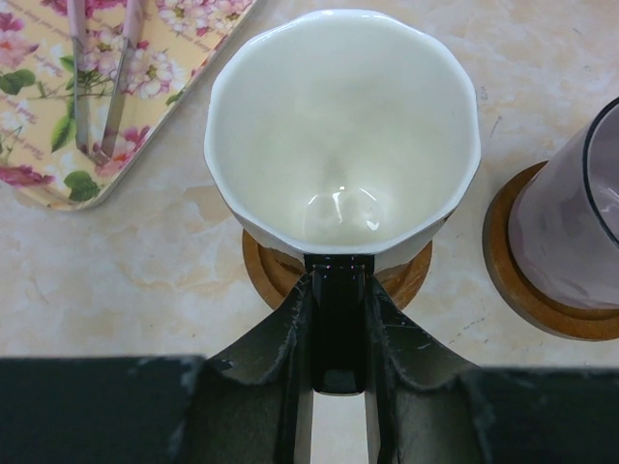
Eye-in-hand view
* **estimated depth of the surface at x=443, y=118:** 131 millimetres
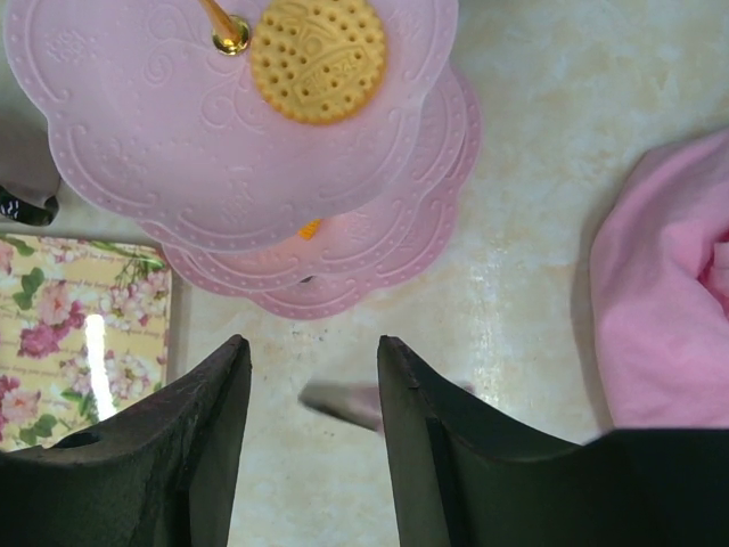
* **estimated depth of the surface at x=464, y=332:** 382 millimetres
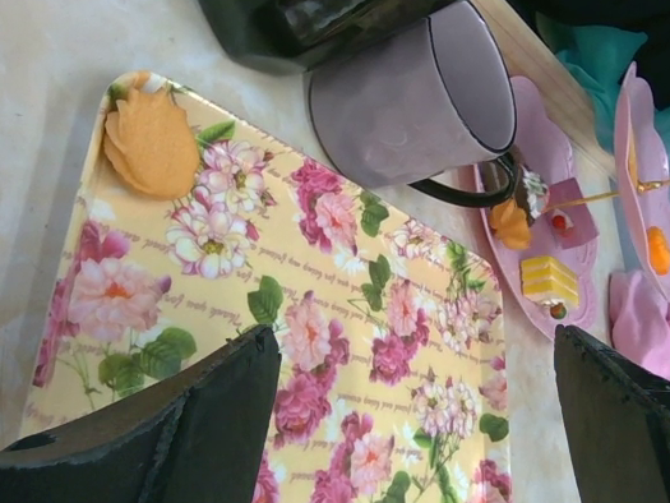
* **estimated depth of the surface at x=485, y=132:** 300 millimetres
